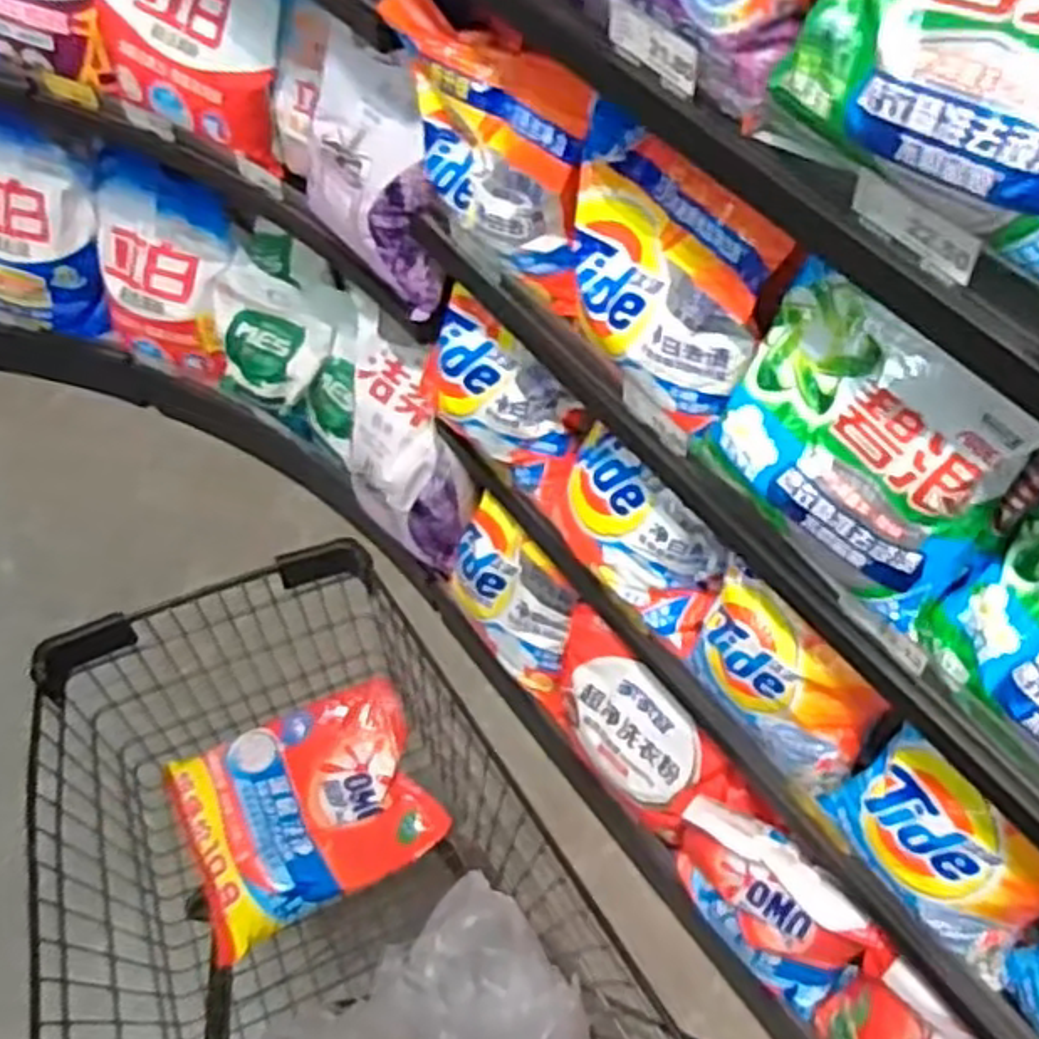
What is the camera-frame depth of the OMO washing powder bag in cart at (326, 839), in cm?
110.4
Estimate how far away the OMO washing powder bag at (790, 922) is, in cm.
123.3
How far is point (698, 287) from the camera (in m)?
0.827
